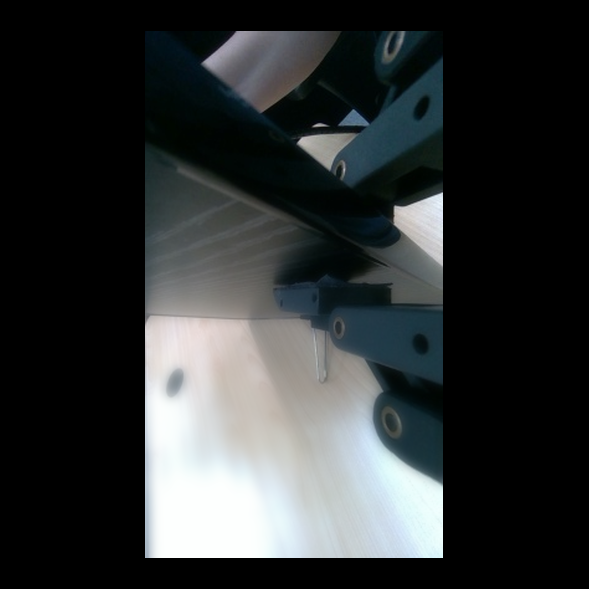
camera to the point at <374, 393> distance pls 254 millimeters
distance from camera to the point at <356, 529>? 217 millimeters
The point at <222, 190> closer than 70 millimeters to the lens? yes
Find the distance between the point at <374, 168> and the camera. 62 millimeters
